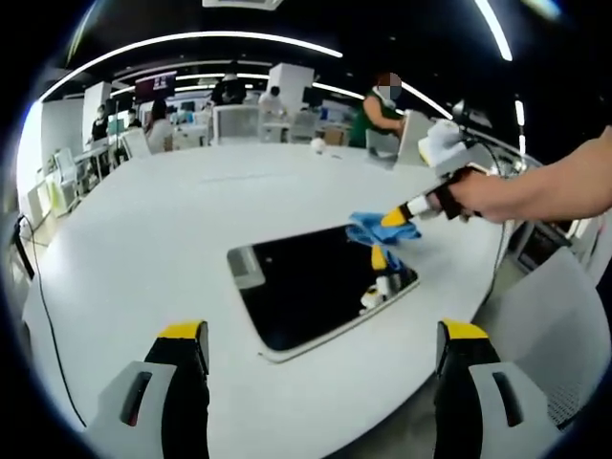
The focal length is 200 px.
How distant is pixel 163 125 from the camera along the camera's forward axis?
142.5 cm

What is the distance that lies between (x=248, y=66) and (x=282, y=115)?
124.87 inches

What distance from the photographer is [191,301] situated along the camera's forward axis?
0.183m

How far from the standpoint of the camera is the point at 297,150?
0.959 m

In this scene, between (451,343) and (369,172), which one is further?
(369,172)

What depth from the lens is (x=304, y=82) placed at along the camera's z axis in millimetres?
4673

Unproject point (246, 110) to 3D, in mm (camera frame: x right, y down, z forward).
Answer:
(-590, -1023, 1385)

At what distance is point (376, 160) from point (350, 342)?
92.2 centimetres

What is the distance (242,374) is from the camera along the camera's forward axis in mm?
134

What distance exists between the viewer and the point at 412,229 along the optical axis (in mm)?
305

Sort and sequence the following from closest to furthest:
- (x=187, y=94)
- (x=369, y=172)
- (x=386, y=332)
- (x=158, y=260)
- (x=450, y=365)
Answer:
(x=450, y=365)
(x=386, y=332)
(x=158, y=260)
(x=369, y=172)
(x=187, y=94)

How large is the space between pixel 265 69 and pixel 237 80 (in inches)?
172.30

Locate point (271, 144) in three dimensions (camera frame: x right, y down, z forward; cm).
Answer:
(-25.6, -49.3, 102.9)

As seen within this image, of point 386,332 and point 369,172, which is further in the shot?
point 369,172

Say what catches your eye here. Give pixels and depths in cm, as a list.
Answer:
- white table (143, 249): 22.7 cm

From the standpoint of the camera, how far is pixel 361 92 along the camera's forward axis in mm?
5152

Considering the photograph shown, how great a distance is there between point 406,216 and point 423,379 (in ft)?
0.752

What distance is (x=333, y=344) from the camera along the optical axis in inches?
6.89
